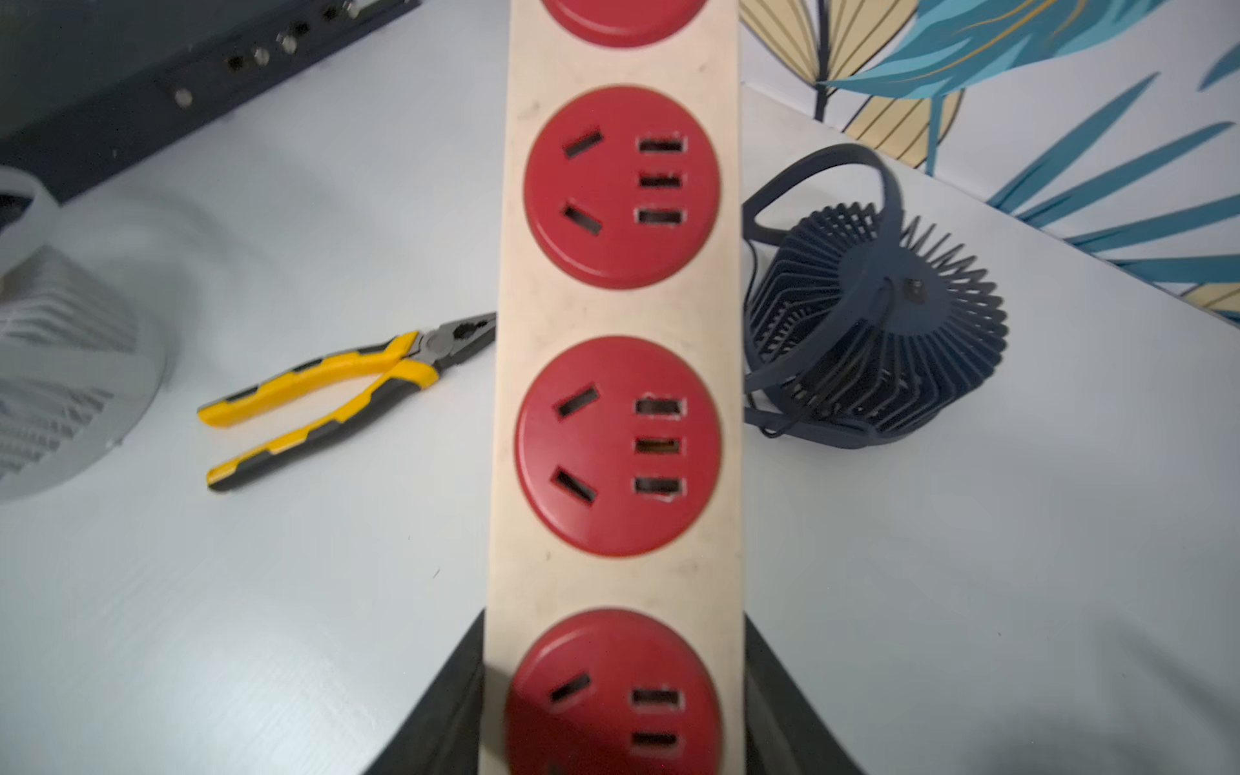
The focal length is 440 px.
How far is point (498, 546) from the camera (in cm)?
7.7
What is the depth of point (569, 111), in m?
0.083
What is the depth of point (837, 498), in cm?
25.6
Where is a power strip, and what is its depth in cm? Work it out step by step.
Position in the image: (613, 652)
Edges: (497, 387), (741, 387)
Size in pixels = 741 - 497 = 244 px
Actual size ≈ 4.4 cm
Depth = focal length * actual size / size in pixels = 440 * 4.4 / 244 = 7.9 cm
